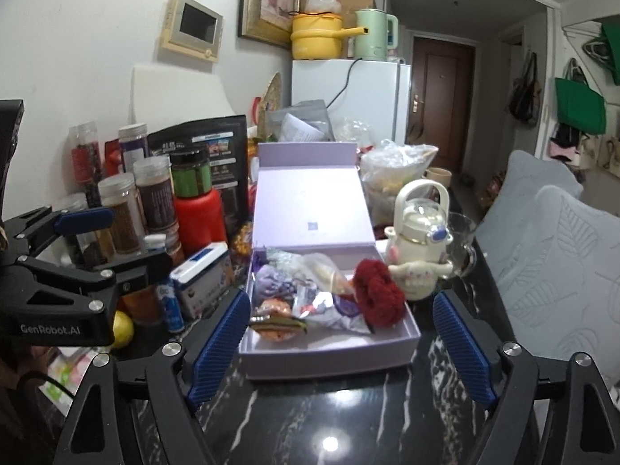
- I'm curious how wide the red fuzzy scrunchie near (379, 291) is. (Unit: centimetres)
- ~6.4 centimetres
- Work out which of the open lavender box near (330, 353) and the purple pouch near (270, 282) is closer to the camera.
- the open lavender box
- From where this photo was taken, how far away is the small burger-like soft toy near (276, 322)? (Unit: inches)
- ~13.1 inches
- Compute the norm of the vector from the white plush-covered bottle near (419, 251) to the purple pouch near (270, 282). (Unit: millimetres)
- ~222 millimetres
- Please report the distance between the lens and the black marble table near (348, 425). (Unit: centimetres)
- ~24.7 centimetres
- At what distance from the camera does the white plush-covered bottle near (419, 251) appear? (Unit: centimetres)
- ~39.3 centimetres
